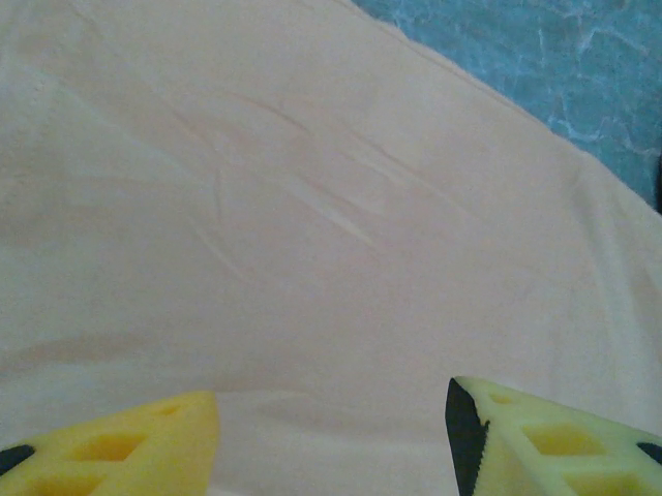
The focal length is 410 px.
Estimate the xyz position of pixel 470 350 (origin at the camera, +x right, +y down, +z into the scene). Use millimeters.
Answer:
(73, 51, 205)

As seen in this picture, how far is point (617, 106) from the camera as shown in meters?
0.264

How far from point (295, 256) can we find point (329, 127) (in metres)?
0.059

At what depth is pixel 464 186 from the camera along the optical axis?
0.208 meters

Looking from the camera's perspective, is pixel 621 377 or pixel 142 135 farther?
pixel 621 377

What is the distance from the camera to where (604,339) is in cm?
24.8

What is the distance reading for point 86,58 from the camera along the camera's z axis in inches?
5.57

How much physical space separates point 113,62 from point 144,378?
0.374ft

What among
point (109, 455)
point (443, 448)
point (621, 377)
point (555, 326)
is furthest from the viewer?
point (621, 377)

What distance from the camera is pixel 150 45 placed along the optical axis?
150mm

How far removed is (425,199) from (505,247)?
5.7 centimetres

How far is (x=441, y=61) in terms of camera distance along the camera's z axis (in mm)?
206

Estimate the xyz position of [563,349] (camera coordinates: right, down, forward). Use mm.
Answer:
(137, 58, 232)

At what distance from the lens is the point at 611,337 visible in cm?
25.1

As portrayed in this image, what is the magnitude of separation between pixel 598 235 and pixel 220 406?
240mm

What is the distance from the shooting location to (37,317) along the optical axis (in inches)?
5.21

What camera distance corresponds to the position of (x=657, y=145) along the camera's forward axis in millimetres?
280

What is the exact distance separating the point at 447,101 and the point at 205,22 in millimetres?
120

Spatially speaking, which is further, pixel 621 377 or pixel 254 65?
pixel 621 377

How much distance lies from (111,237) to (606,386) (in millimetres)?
283

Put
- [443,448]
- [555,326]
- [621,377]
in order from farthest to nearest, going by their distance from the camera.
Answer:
[621,377] > [555,326] > [443,448]

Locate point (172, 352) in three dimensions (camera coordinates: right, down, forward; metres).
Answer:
(-0.056, 0.038, 0.148)

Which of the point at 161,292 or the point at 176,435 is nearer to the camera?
the point at 176,435
